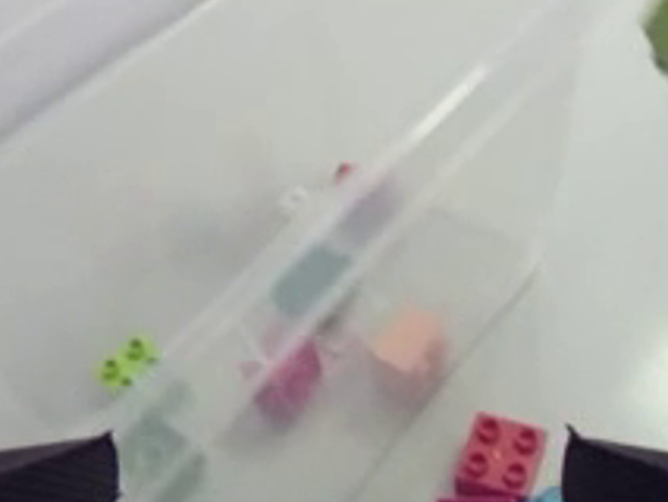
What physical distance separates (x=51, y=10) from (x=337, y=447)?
204 mm

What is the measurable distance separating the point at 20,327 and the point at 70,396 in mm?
50

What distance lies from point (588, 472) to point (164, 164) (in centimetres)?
27.2

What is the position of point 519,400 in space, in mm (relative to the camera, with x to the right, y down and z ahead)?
(84, 67, 309)

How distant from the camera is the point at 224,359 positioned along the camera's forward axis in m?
0.144

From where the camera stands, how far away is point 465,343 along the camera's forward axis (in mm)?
316

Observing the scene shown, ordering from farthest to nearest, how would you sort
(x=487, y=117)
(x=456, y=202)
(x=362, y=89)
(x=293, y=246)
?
(x=362, y=89) → (x=456, y=202) → (x=487, y=117) → (x=293, y=246)

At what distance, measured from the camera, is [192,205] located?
35.0 cm

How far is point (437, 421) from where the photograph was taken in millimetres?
309

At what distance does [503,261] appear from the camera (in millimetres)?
303

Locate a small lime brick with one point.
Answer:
[127,362]

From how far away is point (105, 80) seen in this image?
0.289m

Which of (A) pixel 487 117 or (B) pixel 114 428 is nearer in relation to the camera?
(B) pixel 114 428

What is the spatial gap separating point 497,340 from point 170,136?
18.2 cm

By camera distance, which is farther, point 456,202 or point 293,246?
point 456,202

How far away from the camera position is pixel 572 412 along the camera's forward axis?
300 millimetres

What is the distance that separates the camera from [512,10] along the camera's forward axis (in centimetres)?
28.9

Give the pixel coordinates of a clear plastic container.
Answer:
[302,105]

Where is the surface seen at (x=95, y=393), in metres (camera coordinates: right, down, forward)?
(-0.119, 0.071, 0.337)
